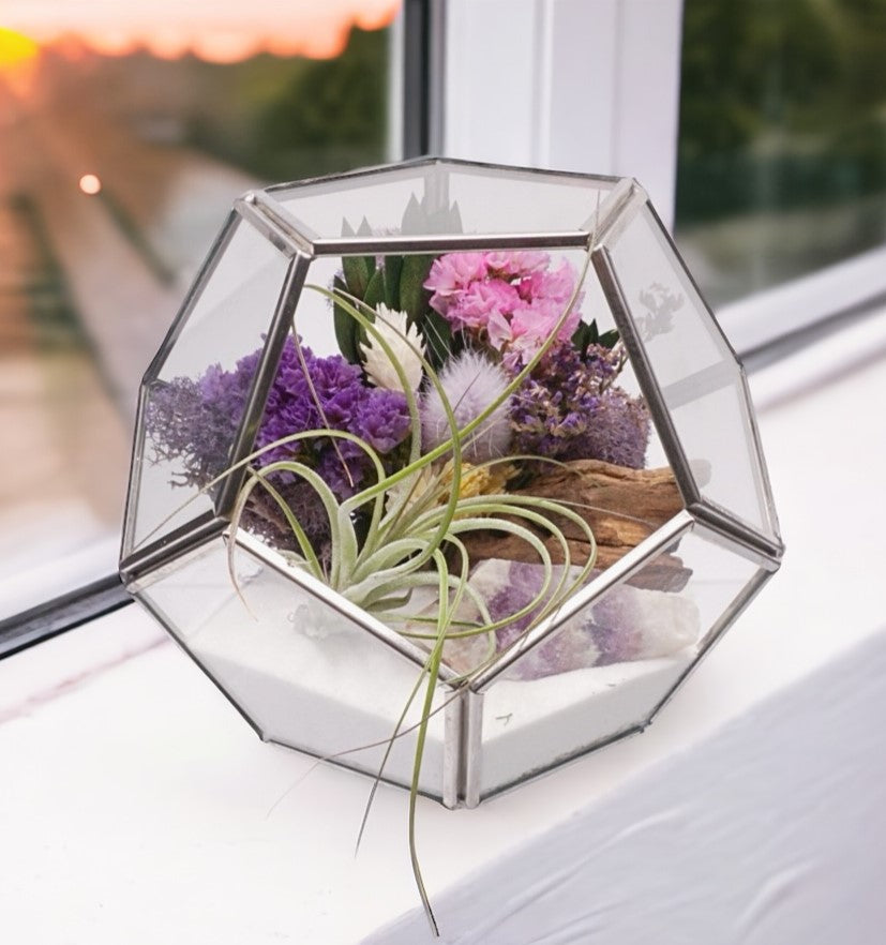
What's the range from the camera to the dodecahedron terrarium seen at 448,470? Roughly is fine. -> 417mm
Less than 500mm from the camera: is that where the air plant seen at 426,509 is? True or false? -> True
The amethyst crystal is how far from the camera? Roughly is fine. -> 414mm
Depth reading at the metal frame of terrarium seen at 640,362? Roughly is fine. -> 413mm
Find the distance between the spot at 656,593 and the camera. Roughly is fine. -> 426mm
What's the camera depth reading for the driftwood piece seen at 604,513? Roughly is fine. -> 421mm
